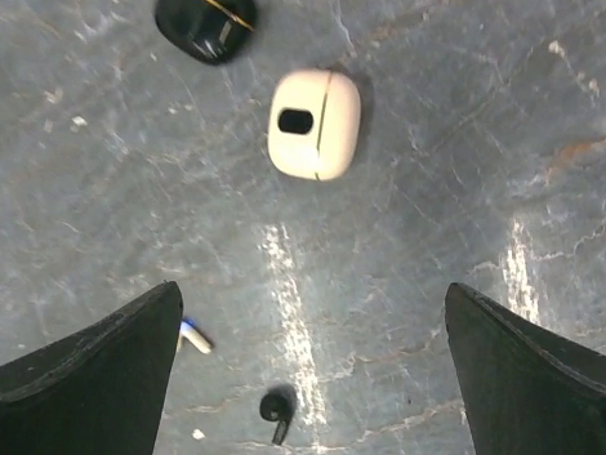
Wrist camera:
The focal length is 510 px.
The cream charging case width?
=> 44 millimeters.
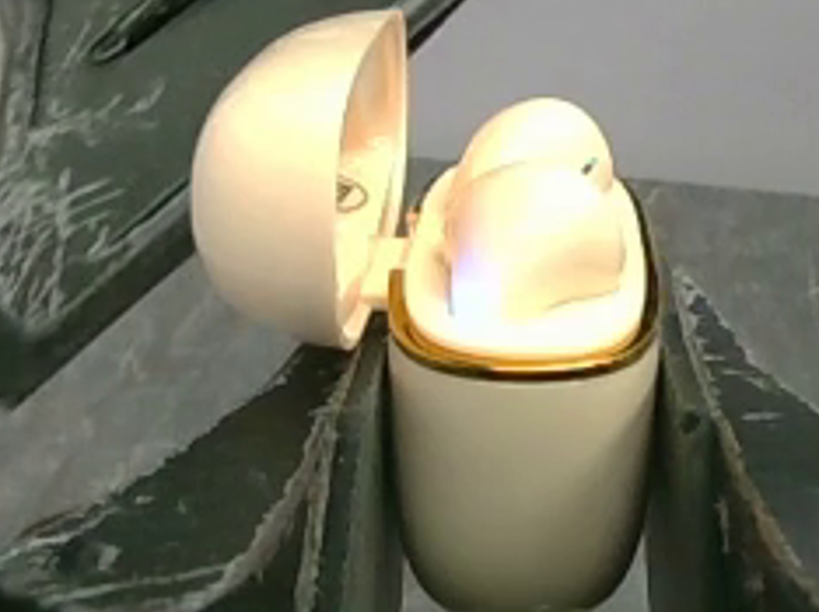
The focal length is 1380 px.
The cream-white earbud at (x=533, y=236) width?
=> 14 millimeters.
